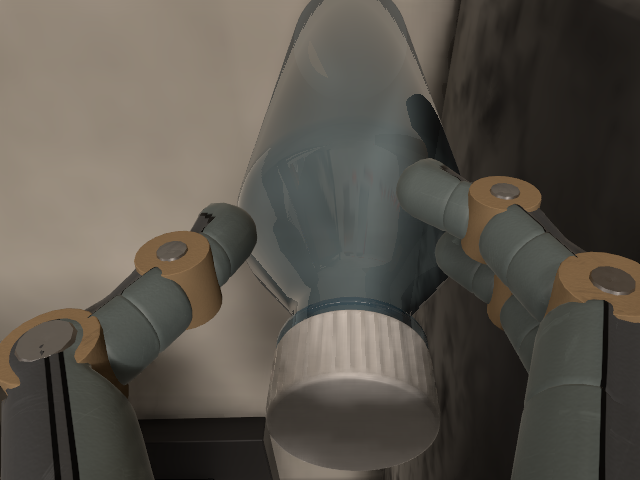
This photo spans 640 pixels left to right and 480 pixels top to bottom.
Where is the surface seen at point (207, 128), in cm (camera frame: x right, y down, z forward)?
(-7.9, -7.8, 33.4)

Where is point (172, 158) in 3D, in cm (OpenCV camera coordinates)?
(-10.8, -6.0, 34.8)

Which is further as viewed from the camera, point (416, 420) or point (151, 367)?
point (151, 367)

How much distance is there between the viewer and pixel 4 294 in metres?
0.434

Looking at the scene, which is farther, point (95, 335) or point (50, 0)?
point (50, 0)

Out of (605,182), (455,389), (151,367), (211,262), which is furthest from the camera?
(151,367)

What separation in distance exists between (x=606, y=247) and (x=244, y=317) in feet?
1.168

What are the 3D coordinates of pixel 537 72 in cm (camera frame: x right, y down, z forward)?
(8.0, -6.2, 17.6)

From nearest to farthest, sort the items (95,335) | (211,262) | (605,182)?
(95,335)
(211,262)
(605,182)

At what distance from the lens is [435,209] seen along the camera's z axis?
10.0cm

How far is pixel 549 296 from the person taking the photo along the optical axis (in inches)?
3.00

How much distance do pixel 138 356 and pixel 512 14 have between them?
7.84 inches

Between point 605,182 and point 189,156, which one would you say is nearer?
point 605,182

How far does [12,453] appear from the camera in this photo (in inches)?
2.53

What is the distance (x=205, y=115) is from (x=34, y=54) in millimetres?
112

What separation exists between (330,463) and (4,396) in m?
0.568

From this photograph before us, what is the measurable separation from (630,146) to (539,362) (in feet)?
0.281

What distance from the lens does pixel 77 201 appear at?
0.372 metres

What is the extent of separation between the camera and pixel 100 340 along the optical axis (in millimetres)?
80

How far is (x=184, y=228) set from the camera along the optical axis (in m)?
0.386

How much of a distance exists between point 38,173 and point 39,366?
33.7 cm

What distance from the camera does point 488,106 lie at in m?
0.229

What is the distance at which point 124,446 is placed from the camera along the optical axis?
2.60 inches
